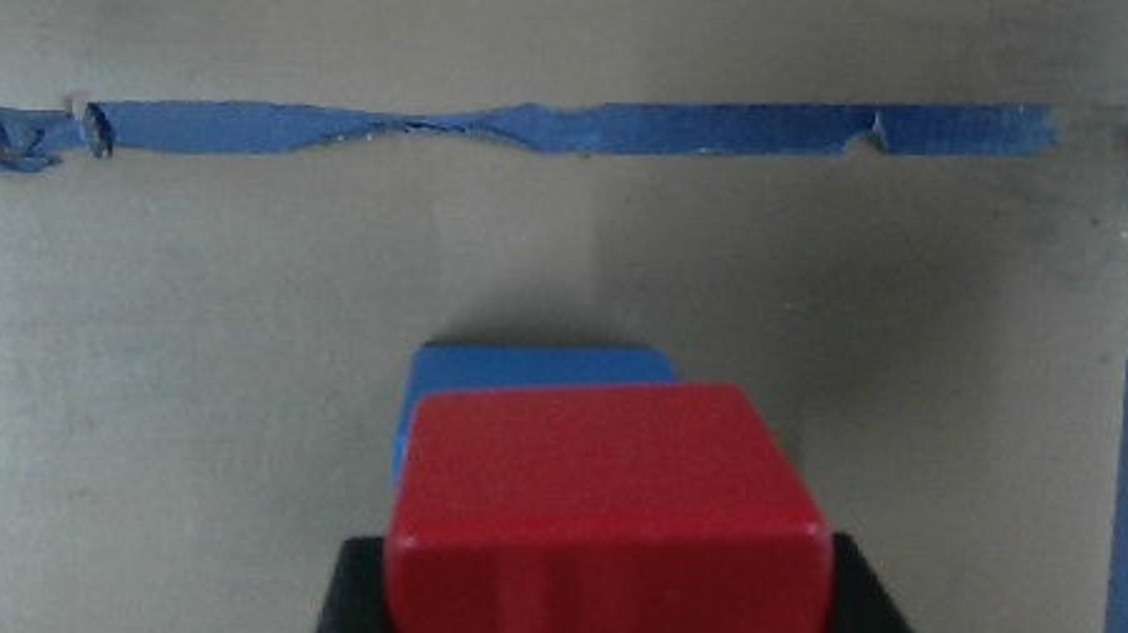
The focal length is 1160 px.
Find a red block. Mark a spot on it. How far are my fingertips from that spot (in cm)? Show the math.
Where the fingertips would meet: pixel (595, 599), depth ≈ 16.0 cm
Red block: pixel (614, 554), depth ≈ 12.7 cm
Ahead = object depth - fingertip depth = 12.7 - 16.0 = -3.3 cm
Right of the fingertips ≈ 0.0 cm
Down from the fingertips ≈ -1.7 cm
Total distance = √(ahead² + right² + down²) = √((-3.3)² + 0.0² + (-1.7)²) = 3.7 cm
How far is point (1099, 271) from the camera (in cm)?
22.9
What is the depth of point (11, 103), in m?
0.220
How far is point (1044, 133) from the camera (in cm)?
22.5
